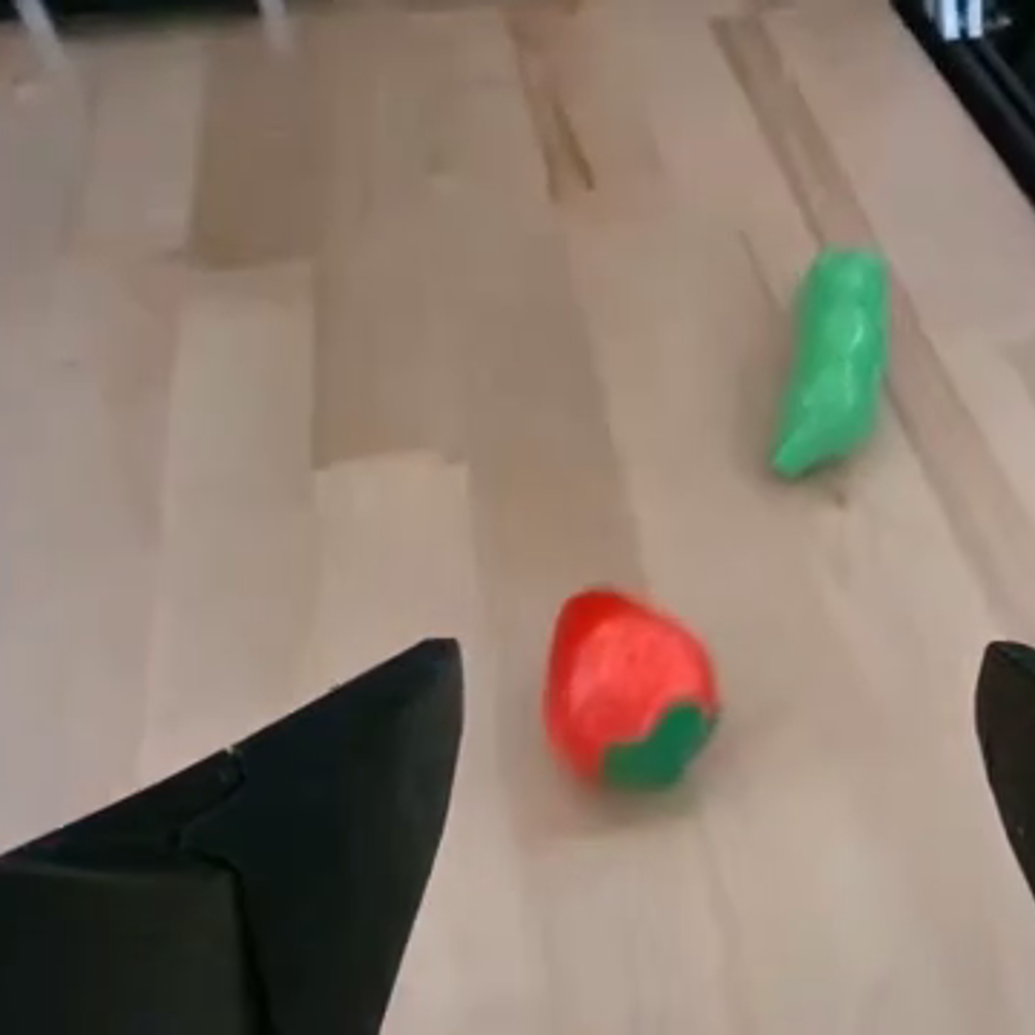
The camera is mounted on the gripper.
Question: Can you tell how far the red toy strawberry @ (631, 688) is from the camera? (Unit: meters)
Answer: 0.209

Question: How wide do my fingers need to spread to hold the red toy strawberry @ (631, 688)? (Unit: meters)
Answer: 0.039

